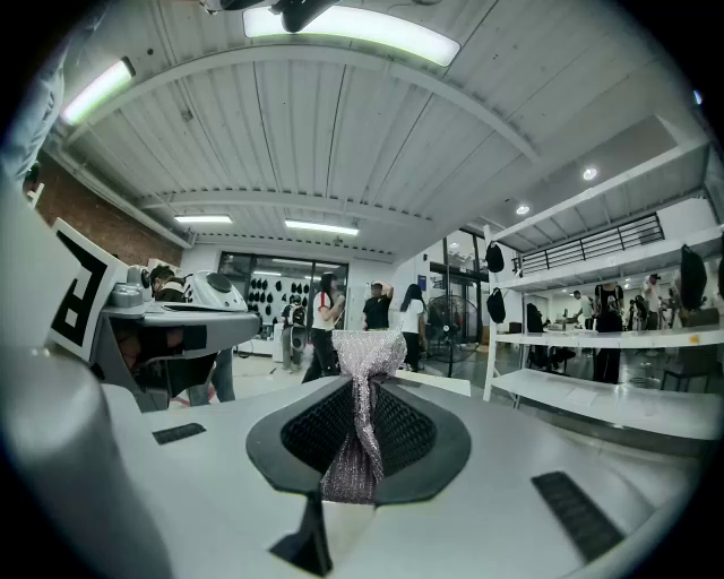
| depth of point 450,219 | 2.5 meters |
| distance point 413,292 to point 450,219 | 1.4 meters |
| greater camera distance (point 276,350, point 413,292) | Point 276,350 |
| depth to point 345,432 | 0.1 meters |
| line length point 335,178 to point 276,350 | 3.3 meters |
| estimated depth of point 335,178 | 2.0 meters |
